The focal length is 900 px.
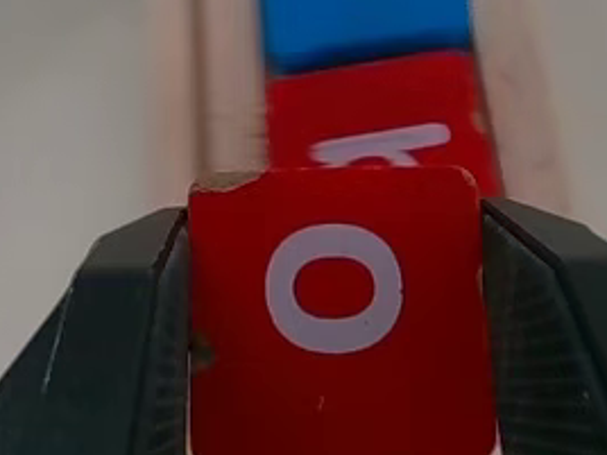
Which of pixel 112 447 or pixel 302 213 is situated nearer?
pixel 112 447

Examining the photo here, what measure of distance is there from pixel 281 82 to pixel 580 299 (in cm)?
7.5

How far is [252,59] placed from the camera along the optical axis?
5.79 inches

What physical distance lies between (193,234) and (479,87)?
61mm

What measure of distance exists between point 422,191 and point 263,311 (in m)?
0.022

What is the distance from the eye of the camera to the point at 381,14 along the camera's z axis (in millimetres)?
137

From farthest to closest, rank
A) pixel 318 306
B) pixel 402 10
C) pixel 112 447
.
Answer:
pixel 402 10 → pixel 318 306 → pixel 112 447

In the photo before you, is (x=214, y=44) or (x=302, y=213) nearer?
(x=302, y=213)

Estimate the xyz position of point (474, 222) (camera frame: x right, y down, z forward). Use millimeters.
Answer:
(19, -1, 98)

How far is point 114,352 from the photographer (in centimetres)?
6.9

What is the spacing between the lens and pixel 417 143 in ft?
0.425

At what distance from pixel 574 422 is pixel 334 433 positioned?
0.034 m

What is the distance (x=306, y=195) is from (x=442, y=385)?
2.5 centimetres

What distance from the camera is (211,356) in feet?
0.322

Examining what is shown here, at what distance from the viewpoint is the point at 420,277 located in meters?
0.097

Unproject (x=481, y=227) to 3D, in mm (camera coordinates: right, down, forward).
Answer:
(19, 0, 97)

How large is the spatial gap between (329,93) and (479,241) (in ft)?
0.148

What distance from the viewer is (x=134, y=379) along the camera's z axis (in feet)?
0.219

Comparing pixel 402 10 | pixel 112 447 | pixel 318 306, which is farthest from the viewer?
pixel 402 10

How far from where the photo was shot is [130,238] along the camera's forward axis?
0.089 m

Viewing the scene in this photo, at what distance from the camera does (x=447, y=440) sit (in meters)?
0.098

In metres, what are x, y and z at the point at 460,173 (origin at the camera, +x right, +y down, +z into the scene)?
(0.017, -0.006, 0.098)

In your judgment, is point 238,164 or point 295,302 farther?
point 238,164
